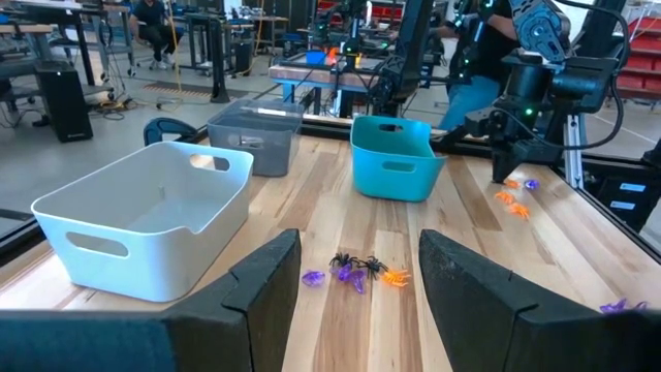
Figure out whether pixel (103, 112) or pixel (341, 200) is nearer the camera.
Pixel (341, 200).

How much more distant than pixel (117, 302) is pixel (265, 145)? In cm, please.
21.7 centimetres.

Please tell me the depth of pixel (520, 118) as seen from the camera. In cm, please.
53.4 centimetres.

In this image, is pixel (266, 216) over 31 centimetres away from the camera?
Yes.

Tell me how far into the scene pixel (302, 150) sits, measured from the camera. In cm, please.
68.2 centimetres.

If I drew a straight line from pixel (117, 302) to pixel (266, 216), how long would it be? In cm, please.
19.4 centimetres.

